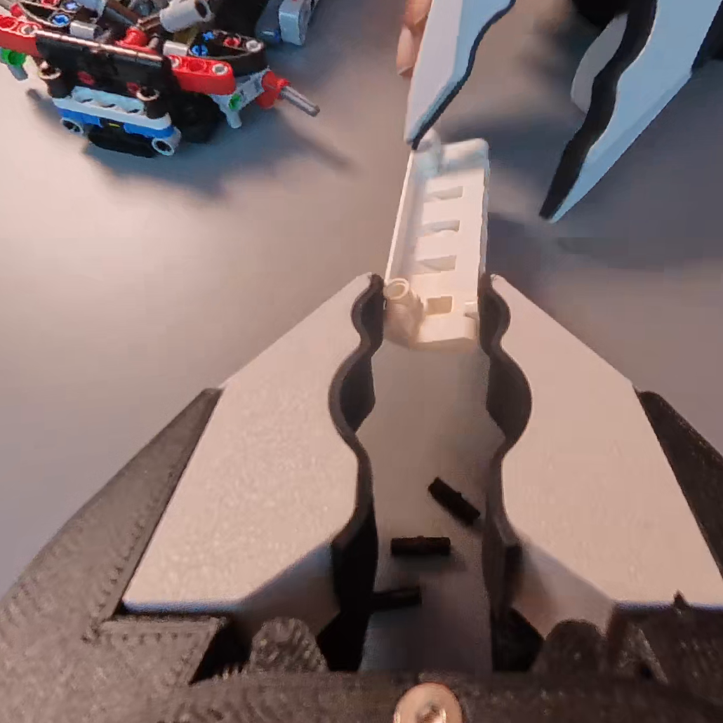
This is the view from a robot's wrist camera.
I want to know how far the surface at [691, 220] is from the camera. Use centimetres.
Approx. 20.4 cm

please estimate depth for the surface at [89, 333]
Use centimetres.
Approx. 18.6 cm

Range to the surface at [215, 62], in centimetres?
Approx. 19.6 cm

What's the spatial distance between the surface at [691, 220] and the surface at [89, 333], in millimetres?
Approx. 217 mm

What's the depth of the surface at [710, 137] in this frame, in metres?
Approx. 0.221 m

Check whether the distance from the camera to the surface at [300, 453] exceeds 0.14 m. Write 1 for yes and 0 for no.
0

